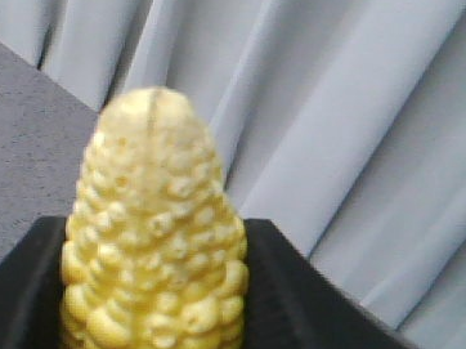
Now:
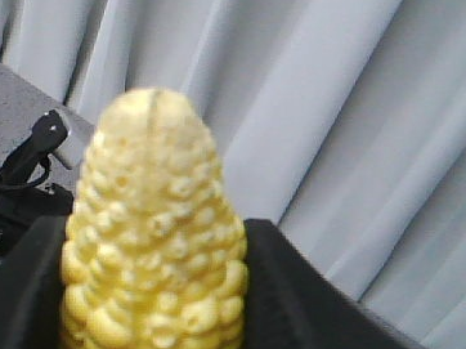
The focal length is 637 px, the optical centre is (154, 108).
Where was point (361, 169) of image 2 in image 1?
[406, 194]
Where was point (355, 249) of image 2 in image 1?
[398, 277]
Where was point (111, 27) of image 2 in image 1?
[151, 38]
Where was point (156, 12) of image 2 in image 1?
[197, 24]
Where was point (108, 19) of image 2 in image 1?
[149, 31]
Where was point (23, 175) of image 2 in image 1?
moved
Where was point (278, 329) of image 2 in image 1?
on the gripper
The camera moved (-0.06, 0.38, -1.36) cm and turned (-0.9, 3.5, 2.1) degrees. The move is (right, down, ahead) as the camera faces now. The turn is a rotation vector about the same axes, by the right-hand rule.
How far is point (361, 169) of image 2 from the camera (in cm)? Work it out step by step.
Same point in image 1: (406, 194)
Lens distortion: small
Corrected for the turn = (406, 194) rotated by (0.9, -3.5, -2.1) degrees = (364, 174)
Disparity in y = 174 − 169 = 5 px, too small to triangulate
Estimated depth ≈ 70.9 cm
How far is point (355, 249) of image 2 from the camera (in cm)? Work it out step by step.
Same point in image 1: (398, 277)
Lens distortion: small
Corrected for the turn = (398, 277) rotated by (0.9, -3.5, -2.1) degrees = (359, 255)
Disparity in y = 255 − 249 = 6 px, too small to triangulate
Estimated depth ≈ 71.9 cm
